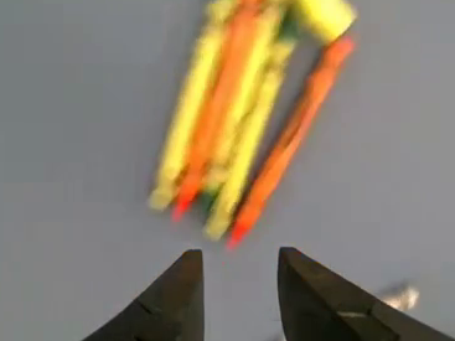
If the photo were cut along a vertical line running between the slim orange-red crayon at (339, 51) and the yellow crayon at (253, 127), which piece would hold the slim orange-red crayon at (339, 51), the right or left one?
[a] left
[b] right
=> [b]
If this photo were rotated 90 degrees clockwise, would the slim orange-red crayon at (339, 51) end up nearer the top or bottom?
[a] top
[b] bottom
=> [b]
